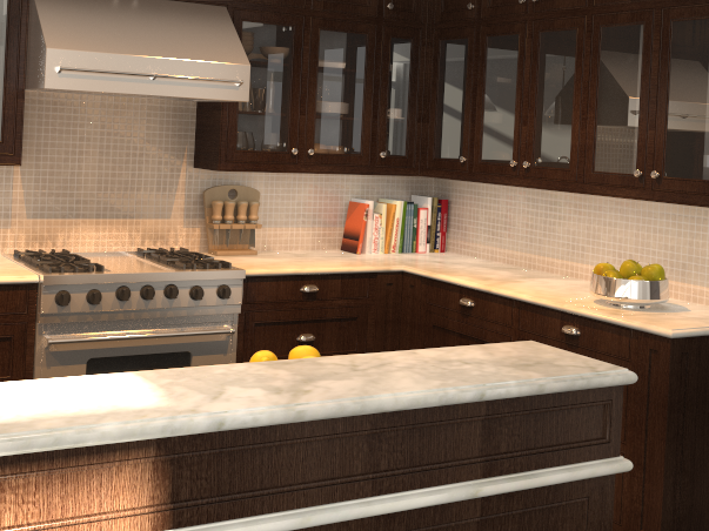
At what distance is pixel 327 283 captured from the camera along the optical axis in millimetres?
4998

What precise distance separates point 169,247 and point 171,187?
300 millimetres

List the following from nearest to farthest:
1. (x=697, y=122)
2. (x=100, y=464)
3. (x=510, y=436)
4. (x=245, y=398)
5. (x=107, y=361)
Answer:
(x=100, y=464), (x=245, y=398), (x=510, y=436), (x=697, y=122), (x=107, y=361)

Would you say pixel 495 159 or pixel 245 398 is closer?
pixel 245 398

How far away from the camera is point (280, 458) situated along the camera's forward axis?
182 cm

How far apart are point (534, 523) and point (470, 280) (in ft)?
8.83

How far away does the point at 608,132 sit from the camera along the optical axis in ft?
14.6

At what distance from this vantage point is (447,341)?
195 inches

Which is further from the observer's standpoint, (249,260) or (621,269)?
(249,260)

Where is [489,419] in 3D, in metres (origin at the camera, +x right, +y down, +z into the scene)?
(0.26, 0.29, 2.06)

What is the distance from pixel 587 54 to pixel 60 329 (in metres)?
2.54

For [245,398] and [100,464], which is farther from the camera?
[245,398]

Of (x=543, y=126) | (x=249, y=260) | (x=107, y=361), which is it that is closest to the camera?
(x=107, y=361)

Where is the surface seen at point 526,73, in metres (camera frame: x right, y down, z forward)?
(0.81, -0.91, 4.85)

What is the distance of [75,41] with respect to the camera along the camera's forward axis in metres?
4.23

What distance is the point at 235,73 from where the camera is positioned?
4596 millimetres

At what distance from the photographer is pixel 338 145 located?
17.3 ft

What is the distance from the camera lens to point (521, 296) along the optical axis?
446cm

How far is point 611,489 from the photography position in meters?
2.25

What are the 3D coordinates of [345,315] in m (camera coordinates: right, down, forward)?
(-0.05, 0.24, 5.08)

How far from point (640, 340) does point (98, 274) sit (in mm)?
2166

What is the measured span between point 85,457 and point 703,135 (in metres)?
3.08

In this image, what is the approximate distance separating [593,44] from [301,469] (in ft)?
10.4
